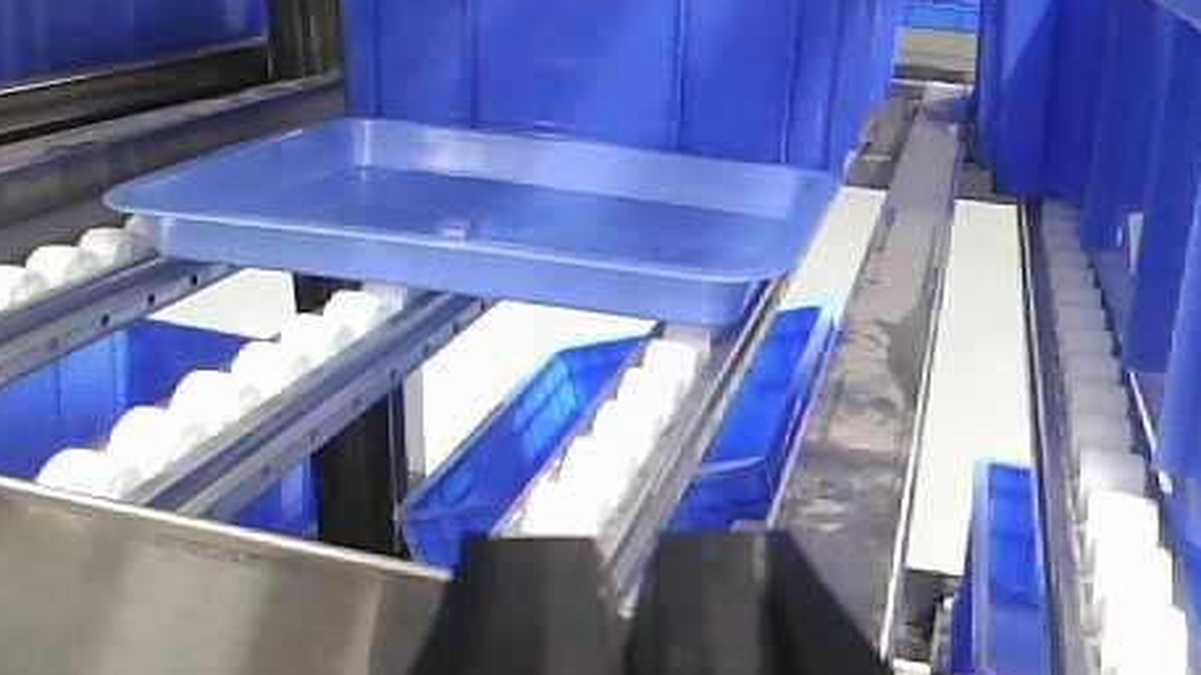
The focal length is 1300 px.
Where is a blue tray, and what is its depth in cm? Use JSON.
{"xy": [474, 206], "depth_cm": 74.7}
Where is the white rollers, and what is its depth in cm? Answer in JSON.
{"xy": [201, 403], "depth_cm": 47.4}
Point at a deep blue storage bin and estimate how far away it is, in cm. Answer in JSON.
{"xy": [605, 24], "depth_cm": 82.2}
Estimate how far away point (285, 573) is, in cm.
34.8
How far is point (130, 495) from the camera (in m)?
0.42
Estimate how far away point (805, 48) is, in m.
0.80
